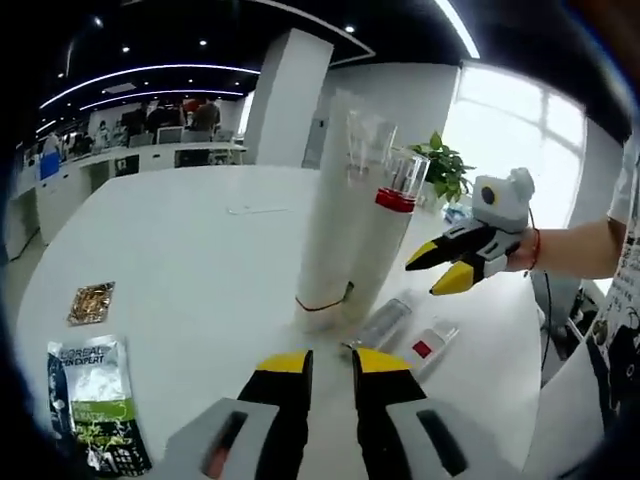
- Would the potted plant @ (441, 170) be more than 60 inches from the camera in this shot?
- no
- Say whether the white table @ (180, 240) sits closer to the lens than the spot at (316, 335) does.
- no
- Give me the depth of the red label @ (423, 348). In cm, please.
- 15.2 centimeters
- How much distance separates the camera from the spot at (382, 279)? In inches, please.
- 7.6 inches
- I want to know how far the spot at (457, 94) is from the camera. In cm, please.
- 153.5 centimeters
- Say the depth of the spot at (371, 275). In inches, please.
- 7.3 inches
